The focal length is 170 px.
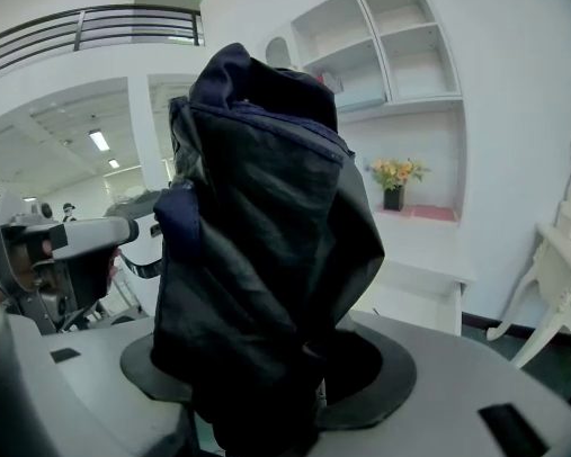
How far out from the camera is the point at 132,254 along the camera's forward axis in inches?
31.49

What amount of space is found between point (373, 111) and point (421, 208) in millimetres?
543

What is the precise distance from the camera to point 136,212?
0.792 metres

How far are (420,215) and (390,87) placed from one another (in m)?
0.586

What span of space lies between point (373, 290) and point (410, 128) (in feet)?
2.686

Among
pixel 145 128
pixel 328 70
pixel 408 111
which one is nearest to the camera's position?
pixel 408 111

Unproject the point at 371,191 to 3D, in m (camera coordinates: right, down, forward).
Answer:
(0.529, -0.221, 0.983)

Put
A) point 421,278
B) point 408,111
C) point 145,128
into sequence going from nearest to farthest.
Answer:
point 421,278 → point 408,111 → point 145,128

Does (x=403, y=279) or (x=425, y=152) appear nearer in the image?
(x=403, y=279)

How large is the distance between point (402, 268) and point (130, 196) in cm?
140.3

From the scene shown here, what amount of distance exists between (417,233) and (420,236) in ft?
0.096

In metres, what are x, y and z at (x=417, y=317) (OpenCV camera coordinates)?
(0.370, 0.251, 0.386)

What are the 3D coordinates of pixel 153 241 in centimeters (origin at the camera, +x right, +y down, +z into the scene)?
(-81.1, 8.8, 88.2)

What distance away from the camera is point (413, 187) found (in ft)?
2.640

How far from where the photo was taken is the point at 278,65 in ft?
2.722

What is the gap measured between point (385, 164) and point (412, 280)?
48.0cm

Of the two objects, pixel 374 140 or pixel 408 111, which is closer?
pixel 408 111

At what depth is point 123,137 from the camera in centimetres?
234.8

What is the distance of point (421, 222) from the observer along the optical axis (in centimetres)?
65.1

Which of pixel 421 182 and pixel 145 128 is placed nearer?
pixel 421 182

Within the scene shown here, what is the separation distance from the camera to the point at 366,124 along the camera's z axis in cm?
83.9

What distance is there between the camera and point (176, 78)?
1.281 meters

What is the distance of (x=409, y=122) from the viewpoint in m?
0.689
